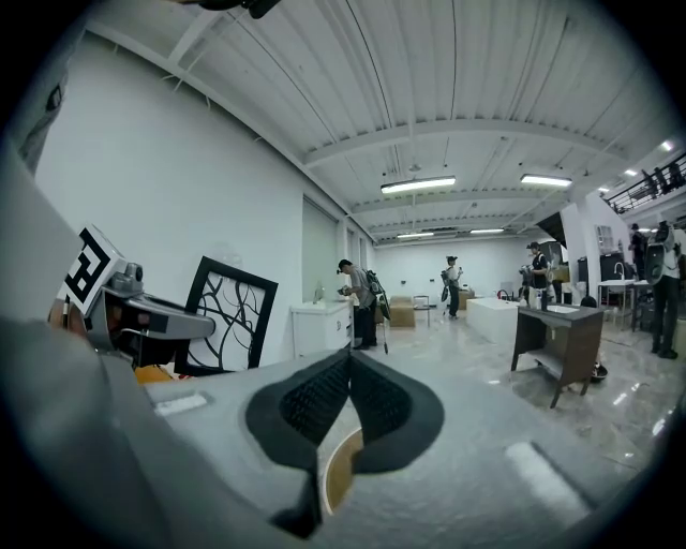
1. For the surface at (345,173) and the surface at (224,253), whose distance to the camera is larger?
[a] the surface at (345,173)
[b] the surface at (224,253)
[a]
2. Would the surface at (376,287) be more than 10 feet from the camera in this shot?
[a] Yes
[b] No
[b]
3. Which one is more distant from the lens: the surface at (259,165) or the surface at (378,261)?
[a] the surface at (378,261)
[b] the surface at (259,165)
[a]
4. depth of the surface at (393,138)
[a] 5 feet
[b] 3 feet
[a]
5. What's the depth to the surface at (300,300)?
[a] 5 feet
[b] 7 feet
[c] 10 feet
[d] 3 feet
[b]
